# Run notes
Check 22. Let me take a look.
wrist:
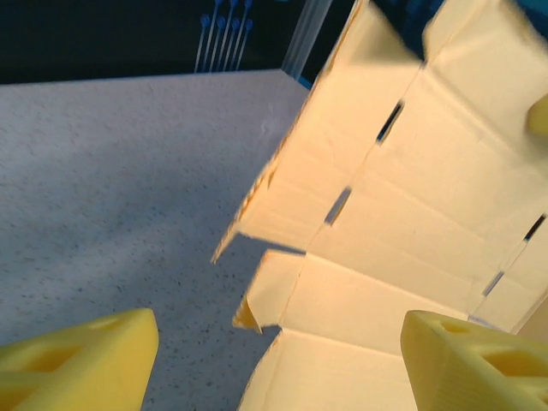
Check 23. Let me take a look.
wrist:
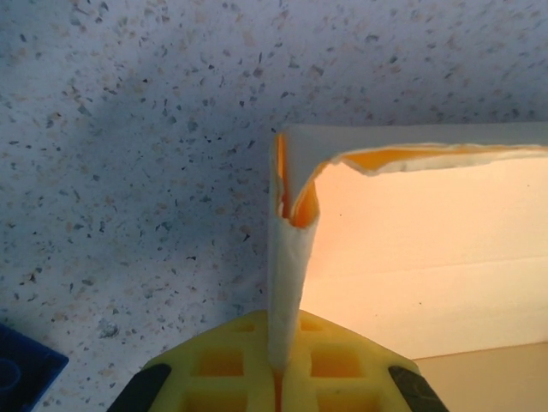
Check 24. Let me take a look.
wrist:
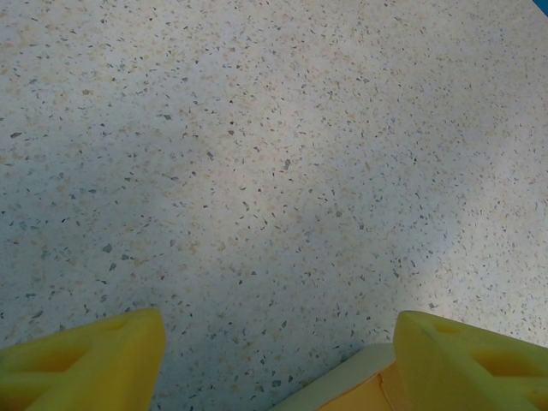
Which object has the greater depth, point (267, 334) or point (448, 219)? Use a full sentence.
Between point (448, 219) and point (267, 334), the one that lies farther from the camera is point (448, 219).
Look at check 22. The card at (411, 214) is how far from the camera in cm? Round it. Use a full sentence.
The card at (411, 214) has a depth from the camera of 18 cm.
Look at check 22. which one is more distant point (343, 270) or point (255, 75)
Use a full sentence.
Between point (343, 270) and point (255, 75), the one lying at greater depth is point (255, 75).
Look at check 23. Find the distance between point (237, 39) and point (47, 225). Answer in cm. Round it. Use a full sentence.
The estimated distance from point (47, 225) to point (237, 39) is 9 cm.
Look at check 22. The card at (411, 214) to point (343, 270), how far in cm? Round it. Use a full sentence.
The card at (411, 214) and point (343, 270) are 5 cm apart.
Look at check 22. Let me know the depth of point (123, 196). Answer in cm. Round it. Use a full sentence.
The camera is separated from point (123, 196) by 35 cm.
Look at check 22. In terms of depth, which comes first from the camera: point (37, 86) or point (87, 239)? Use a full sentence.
Between point (37, 86) and point (87, 239), the lens is nearest to point (87, 239).
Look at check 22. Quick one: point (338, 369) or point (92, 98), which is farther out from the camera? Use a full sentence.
Of point (92, 98) and point (338, 369), the one farther from the camera is point (92, 98).
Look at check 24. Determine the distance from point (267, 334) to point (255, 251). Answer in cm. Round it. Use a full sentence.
The distance from point (267, 334) to point (255, 251) is 4 cm.
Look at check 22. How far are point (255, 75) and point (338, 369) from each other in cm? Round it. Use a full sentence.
distance from point (255, 75) to point (338, 369) is roughly 64 cm
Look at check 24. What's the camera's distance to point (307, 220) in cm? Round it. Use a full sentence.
Relative to the camera, point (307, 220) sits at a depth of 20 cm.
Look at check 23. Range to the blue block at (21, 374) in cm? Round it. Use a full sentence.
The blue block at (21, 374) has a depth from the camera of 11 cm.
